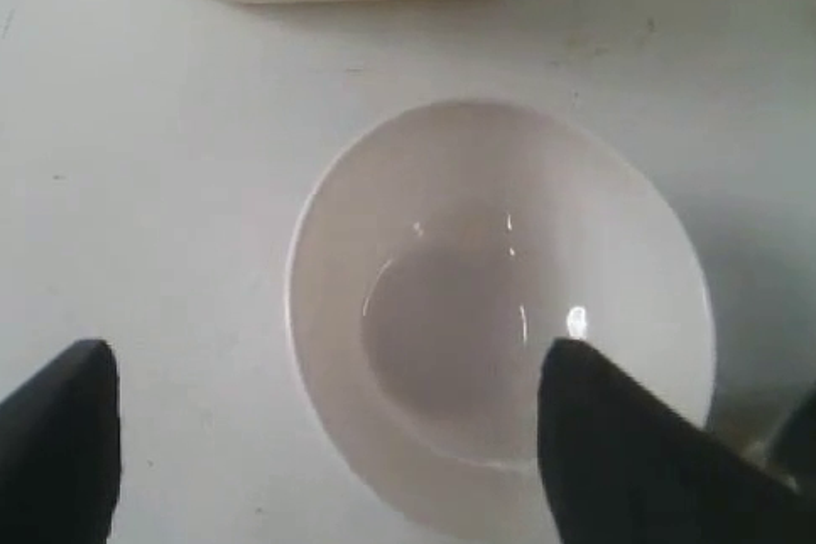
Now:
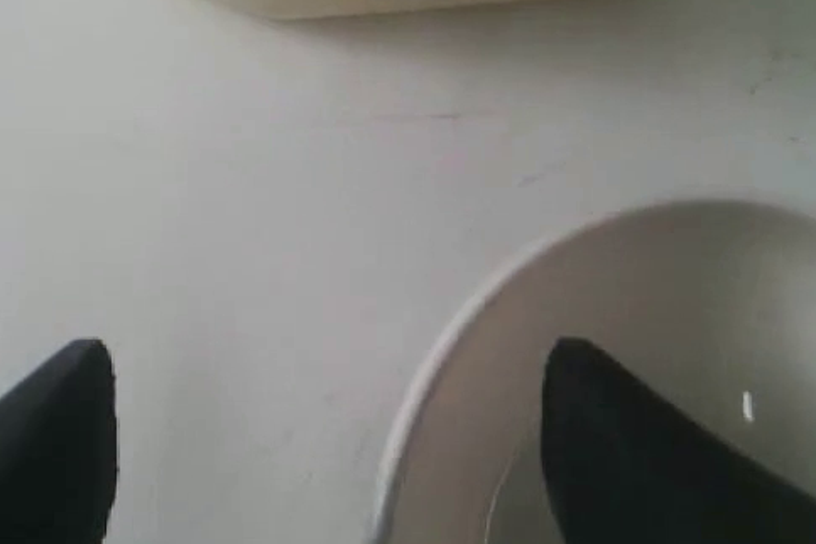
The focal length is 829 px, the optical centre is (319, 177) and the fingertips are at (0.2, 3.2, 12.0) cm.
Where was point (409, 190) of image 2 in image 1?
[327, 115]
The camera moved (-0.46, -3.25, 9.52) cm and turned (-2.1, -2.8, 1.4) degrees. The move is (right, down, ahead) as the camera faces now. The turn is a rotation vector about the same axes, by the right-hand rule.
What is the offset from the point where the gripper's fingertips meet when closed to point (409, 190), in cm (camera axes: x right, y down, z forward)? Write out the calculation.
Same point in image 1: (327, 115)
Lens distortion: small
Corrected for the turn = (327, 115) rotated by (2.1, 2.8, -1.4) degrees = (366, 84)
Parallax in y = 84 - 190 = -106 px
Pixels from centre = 84 - 177 = -93 px
Depth = (focal length × move down - pixels from centre × move ahead) / parallax = (829 × (-3.25) - (-93) × 9.52) / (-106) = (-2694.25 - (-885.36)) / (-106) = -1808.89 / (-106) = 17.1 cm
Right of the camera = (x - centre x) × depth / focal length = (409 - 319) × 17.1 / 829 = 1.9 cm
Down from the camera = (y - centre y) × depth / focal length = (190 - 177) × 17.1 / 829 = 0.3 cm
Offset = (right, down, depth) - fingertips = (1.9, 0.3, 17.1) - (0.2, 3.2, 12.0) = (1.7, -2.9, 5.1) cm
Between the fingers? no
